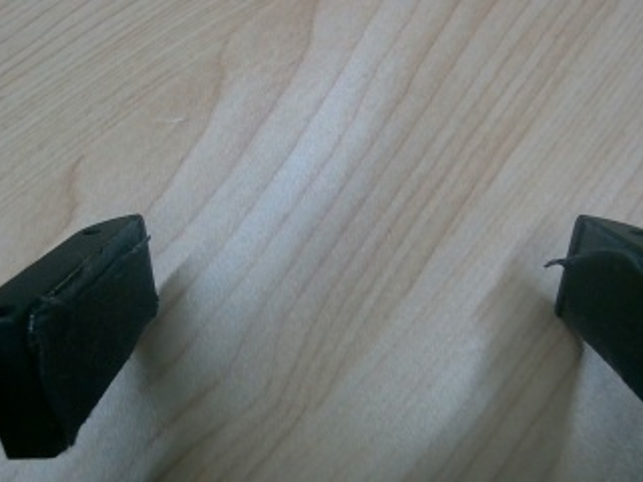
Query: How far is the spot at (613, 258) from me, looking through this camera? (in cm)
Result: 7.2
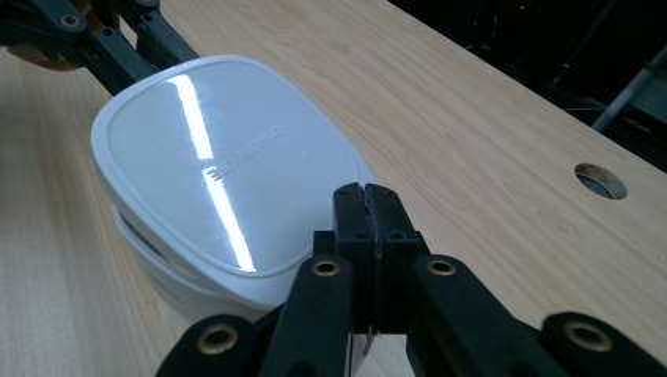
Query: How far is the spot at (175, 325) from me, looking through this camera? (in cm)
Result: 19.4
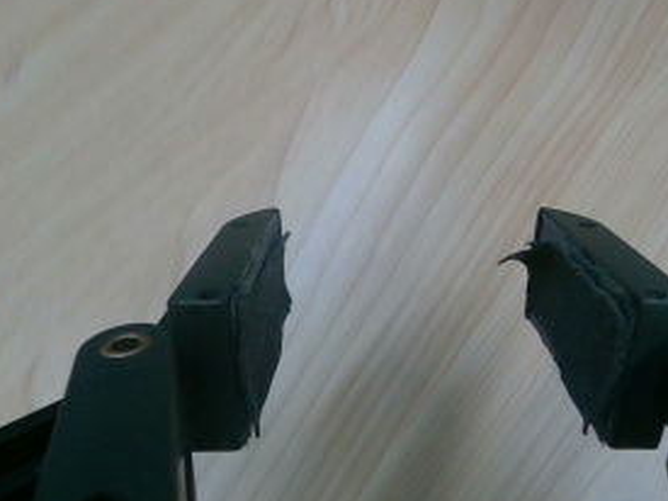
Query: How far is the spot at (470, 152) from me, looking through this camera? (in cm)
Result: 16.9
